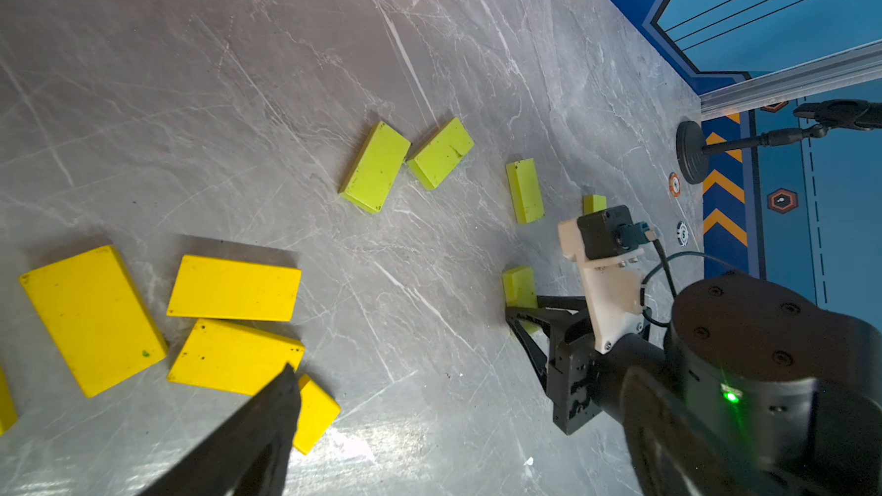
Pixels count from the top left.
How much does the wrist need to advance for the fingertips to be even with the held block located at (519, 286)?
18.8 cm in the pointing direction.
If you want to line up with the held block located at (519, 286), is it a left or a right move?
The answer is right.
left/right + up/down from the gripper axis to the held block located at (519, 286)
Move 5.4 cm right and 12.7 cm down.
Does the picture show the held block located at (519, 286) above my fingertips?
Yes.
